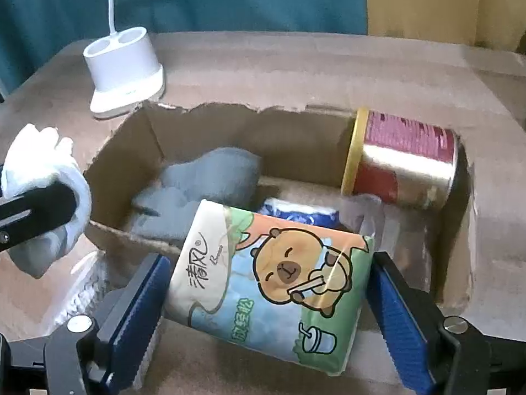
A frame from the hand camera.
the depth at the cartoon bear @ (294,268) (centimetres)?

about 10.2 cm

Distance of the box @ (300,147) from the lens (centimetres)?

about 25.2 cm

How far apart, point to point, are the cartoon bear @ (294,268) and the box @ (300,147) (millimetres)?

about 158 mm

